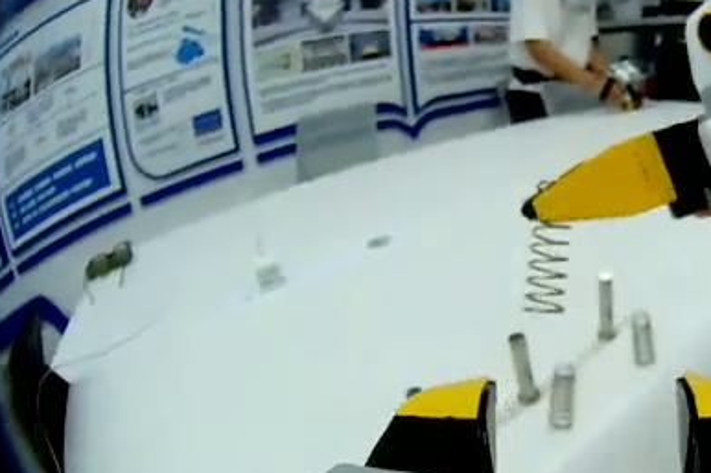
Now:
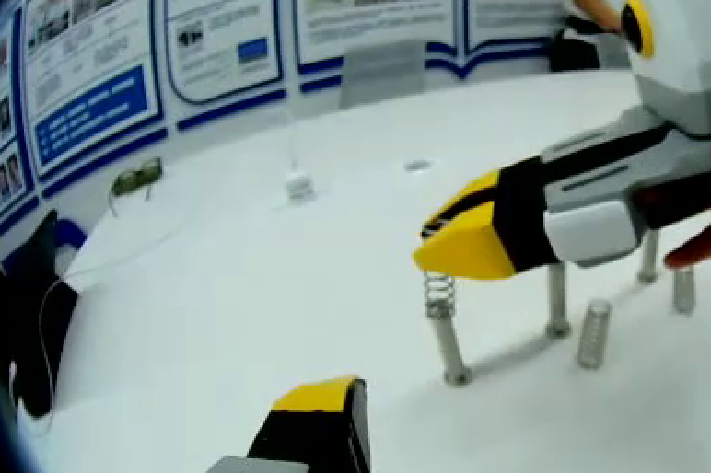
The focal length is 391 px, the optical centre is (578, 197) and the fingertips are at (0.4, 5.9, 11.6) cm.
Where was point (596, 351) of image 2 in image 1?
[567, 412]
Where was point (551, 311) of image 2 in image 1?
[520, 380]
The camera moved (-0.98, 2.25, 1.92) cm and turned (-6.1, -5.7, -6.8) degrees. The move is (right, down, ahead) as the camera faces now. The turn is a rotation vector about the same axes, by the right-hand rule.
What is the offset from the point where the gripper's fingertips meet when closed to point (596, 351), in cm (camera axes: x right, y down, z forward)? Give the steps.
Same point in image 1: (567, 412)
Lens distortion: too large to triangulate
Depth ≈ 22.6 cm
Right of the camera ≈ 1.1 cm
Down from the camera ≈ 9.4 cm
From the fingertips = (right, down, depth) - fingertips = (1.1, 9.4, 22.6) - (0.4, 5.9, 11.6) = (0.7, 3.5, 11.0) cm
Between the fingers? no
